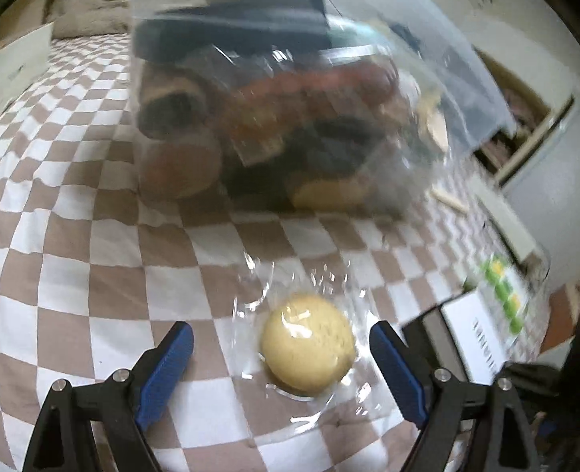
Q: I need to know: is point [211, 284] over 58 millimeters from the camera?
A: yes
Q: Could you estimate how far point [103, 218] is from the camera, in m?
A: approximately 0.133 meters
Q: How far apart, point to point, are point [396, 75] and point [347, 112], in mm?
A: approximately 47 millimeters
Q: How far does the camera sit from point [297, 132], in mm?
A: approximately 144 millimeters
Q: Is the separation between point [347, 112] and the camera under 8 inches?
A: yes
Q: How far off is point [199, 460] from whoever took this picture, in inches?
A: approximately 3.0 inches
